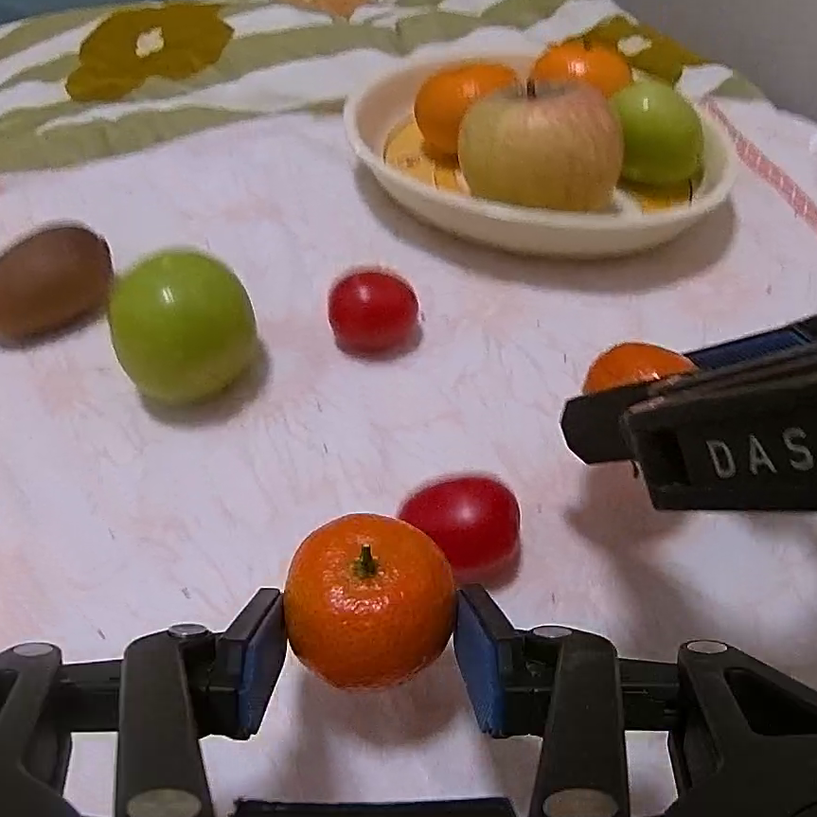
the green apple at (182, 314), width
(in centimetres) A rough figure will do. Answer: About 5 cm.
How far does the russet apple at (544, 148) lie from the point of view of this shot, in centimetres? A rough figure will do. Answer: Roughly 25 cm from the viewpoint.
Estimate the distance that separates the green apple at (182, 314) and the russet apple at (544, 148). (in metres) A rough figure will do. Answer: They're about 0.15 m apart.
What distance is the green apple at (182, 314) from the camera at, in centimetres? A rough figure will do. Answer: It's about 23 cm away.
